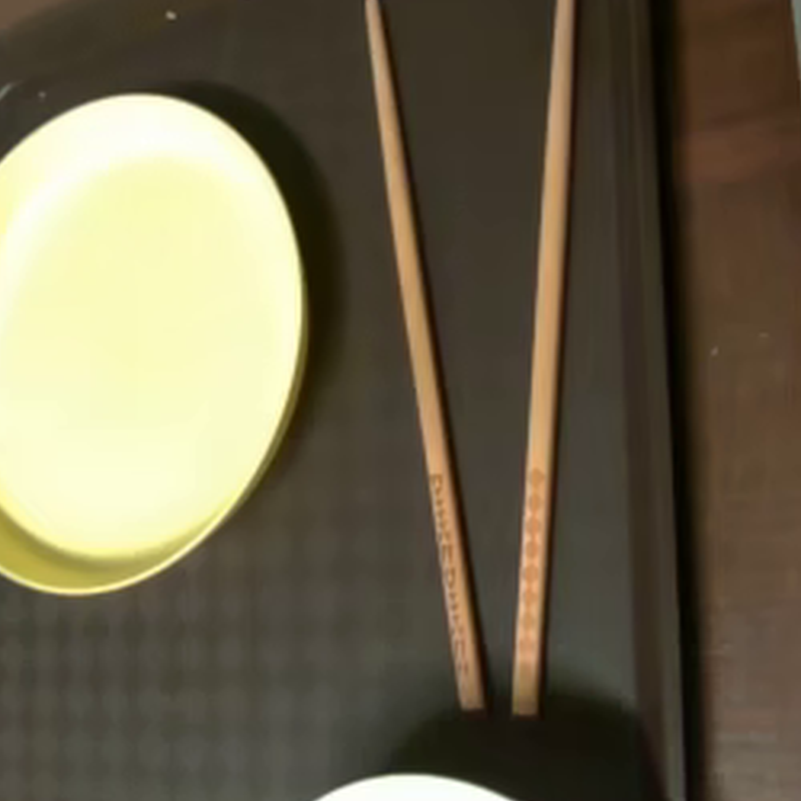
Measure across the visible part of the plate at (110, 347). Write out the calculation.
Physical size ≈ 18.1 cm
Edge pixels: (108, 100), (108, 587)
Size in the image = 587 - 100 = 487 px
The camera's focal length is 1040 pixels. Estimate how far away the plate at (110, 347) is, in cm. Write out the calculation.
Distance from the camera = focal length * physical size / size in the image = 1040 * 18.1 / 487 = 38.7 cm
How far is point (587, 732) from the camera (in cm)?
29.8
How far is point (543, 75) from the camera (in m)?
0.317
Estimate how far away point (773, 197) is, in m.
0.282
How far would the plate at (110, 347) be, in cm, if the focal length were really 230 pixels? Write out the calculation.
Distance from the camera = focal length * physical size / size in the image = 230 * 18.1 / 487 = 8.5 cm
